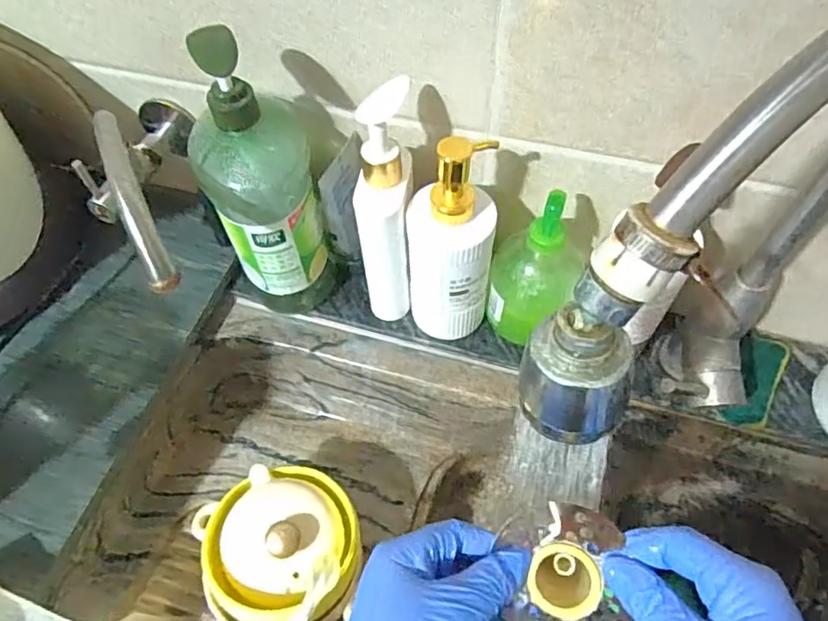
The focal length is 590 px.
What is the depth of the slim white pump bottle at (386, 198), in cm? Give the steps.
Edge pixels: (386, 81), (380, 319)
Actual size ~ 20.8 cm
Apparent size = sqrt((386 - 380)**2 + (319 - 81)**2) = 238 px
Distance = focal length * actual size / apparent size = 590 * 20.8 / 238 = 51.6 cm
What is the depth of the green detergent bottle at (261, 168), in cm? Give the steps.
Edge pixels: (190, 32), (323, 300)
Actual size ~ 25.8 cm
Apparent size = sqrt((323 - 190)**2 + (300 - 32)**2) = 299 px
Distance = focal length * actual size / apparent size = 590 * 25.8 / 299 = 50.9 cm
